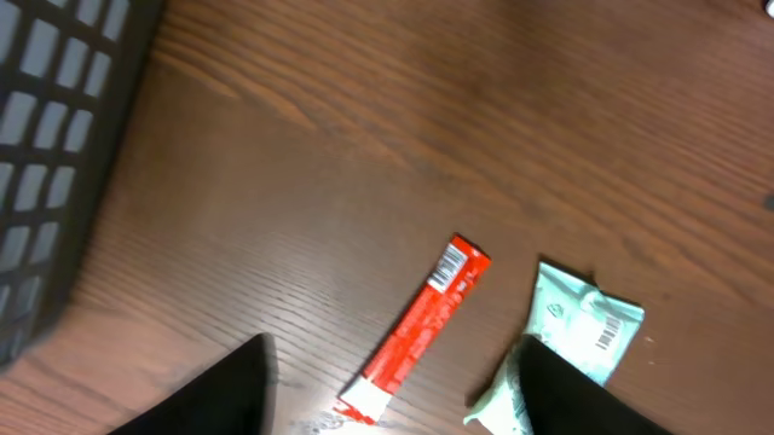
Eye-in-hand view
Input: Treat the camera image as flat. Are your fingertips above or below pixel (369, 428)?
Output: Above
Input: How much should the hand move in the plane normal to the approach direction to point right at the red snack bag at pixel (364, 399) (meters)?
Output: 0.018 meters left, 0.174 meters down
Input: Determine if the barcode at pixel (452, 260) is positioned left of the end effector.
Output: No
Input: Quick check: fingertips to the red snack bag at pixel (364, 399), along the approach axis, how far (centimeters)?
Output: About 12.9 centimeters
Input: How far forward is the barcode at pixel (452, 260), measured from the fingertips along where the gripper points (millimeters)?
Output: About 171 millimeters
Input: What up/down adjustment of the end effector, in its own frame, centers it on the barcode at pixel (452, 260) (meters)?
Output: 0.080 meters down
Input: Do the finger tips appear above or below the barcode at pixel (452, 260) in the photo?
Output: Below
